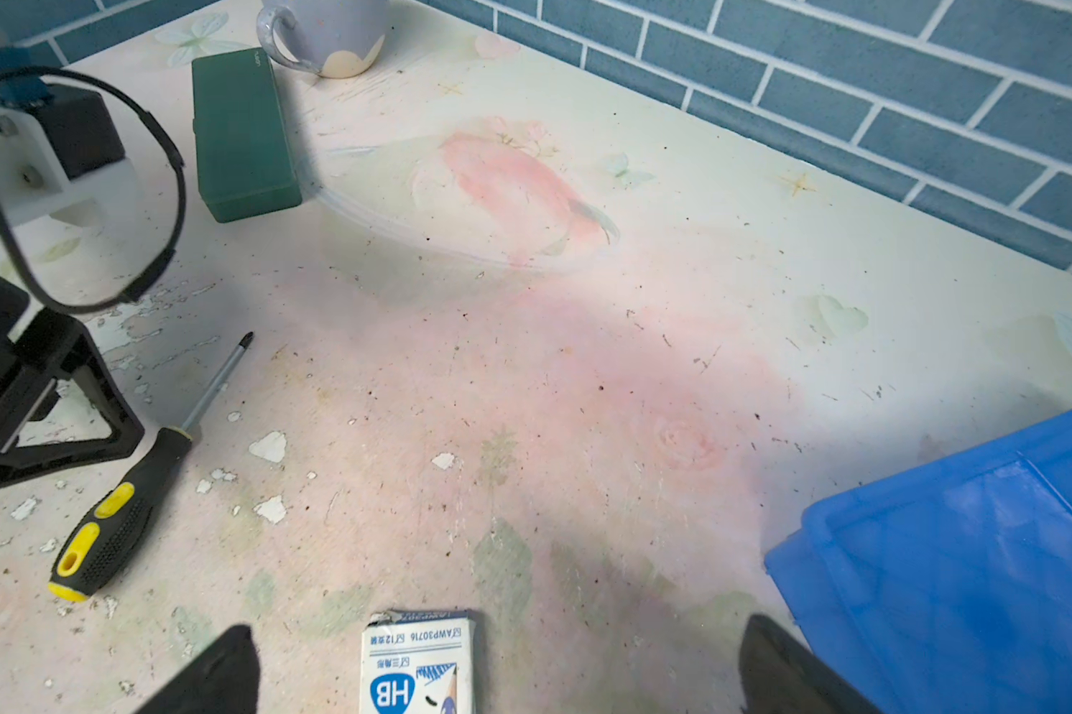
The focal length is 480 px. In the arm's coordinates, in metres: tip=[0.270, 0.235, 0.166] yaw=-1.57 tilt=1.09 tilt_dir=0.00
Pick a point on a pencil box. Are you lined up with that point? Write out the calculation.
Pencil box: at (421, 699)
Spot straight below the gripper: (480, 693)
Error right in the picture ≈ -0.025 m
Error up in the picture ≈ -0.003 m
Picture right, in the arm's axes = (cos(yaw), sin(yaw)) = (cos(-1.57), sin(-1.57)) = (0.001, -1.000)
Picture up, in the arm's axes = (-sin(yaw), cos(yaw)) = (1.000, 0.001)
Move = error right × picture right + error up × picture up = -0.025 × (0.001, -1.000) + (-0.003) × (1.000, 0.001) = (-0.003, 0.025) m
Target = tip + move = (0.270, 0.235) + (-0.003, 0.025) = (0.267, 0.260) m
Length of the move = √((-0.003)² + 0.025²) = 0.025 m
Lined up (within 0.02 m)? 0.025 ≥ 0.02, so no
